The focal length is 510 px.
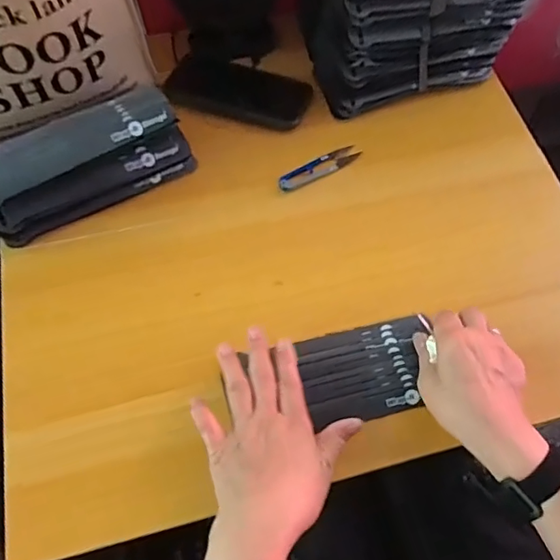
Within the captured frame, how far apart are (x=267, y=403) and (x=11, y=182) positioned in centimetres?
31.1

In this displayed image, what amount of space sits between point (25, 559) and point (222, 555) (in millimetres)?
187

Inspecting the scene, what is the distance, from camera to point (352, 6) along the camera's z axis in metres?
0.534

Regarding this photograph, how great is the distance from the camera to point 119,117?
1.752ft

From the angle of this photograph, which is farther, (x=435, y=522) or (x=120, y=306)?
(x=120, y=306)

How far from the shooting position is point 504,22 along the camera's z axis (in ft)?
1.873

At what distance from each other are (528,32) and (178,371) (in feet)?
2.608

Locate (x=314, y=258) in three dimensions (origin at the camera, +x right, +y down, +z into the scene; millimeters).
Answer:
(48, -23, 659)

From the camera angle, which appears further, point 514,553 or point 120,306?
point 120,306

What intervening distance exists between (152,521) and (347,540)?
0.207 m

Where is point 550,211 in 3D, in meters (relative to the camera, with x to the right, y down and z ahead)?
(0.307, -0.073, 0.557)

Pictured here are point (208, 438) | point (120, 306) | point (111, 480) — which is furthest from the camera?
point (120, 306)

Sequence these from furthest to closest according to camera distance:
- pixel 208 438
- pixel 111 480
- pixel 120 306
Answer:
1. pixel 120 306
2. pixel 111 480
3. pixel 208 438

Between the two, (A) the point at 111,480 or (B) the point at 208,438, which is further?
(A) the point at 111,480

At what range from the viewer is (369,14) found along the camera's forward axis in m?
0.537

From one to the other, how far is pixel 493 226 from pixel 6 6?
0.525m

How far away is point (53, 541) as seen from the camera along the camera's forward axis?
44.5 centimetres

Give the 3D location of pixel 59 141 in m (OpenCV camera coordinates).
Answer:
(-0.203, -0.125, 0.524)

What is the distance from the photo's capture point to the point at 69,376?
0.525 meters

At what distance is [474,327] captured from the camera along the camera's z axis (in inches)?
16.29

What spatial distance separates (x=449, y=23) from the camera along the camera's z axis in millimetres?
564

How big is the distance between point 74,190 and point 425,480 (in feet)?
1.447

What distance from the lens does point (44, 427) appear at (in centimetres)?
48.8
